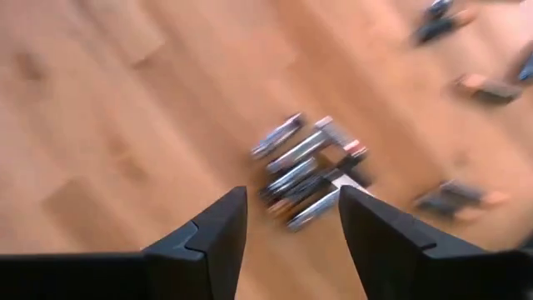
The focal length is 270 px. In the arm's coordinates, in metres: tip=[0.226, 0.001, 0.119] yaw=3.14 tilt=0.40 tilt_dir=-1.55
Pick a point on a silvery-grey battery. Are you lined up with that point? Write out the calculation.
Silvery-grey battery: at (287, 129)
Going straight down, the gripper lands at: (285, 177)
Offset right in the image: about 0.003 m
Offset up in the image: about 0.042 m
Image right, in the arm's axes = (cos(yaw), sin(yaw)) = (cos(3.14), sin(3.14)) = (-1.000, 0.002)
Image up, in the arm's axes = (-sin(yaw), cos(yaw)) = (-0.002, -1.000)
Move = offset right * image right + offset up * image up = 0.003 * (-1.000, 0.002) + 0.042 * (-0.002, -1.000) = (-0.003, -0.042) m
Goal = tip + move = (0.226, 0.001) + (-0.003, -0.042) = (0.223, -0.041) m
Length of the move = sqrt((-0.003)^2 + (-0.042)^2) = 0.042 m
Lined up (within 0.02 m)? 0.042 >= 0.02, so no
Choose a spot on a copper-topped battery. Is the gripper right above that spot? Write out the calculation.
Copper-topped battery: at (493, 91)
Going straight down, the gripper lands at: (285, 177)
Offset right in the image: about 0.197 m
Offset up in the image: about 0.080 m
Image right, in the arm's axes = (cos(yaw), sin(yaw)) = (cos(3.14), sin(3.14)) = (-1.000, 0.002)
Image up, in the arm's axes = (-sin(yaw), cos(yaw)) = (-0.002, -1.000)
Move = offset right * image right + offset up * image up = 0.197 * (-1.000, 0.002) + 0.080 * (-0.002, -1.000) = (-0.197, -0.080) m
Goal = tip + move = (0.226, 0.001) + (-0.197, -0.080) = (0.029, -0.079) m
Length of the move = sqrt((-0.197)^2 + (-0.080)^2) = 0.213 m
Lined up (within 0.02 m)? 0.213 >= 0.02, so no
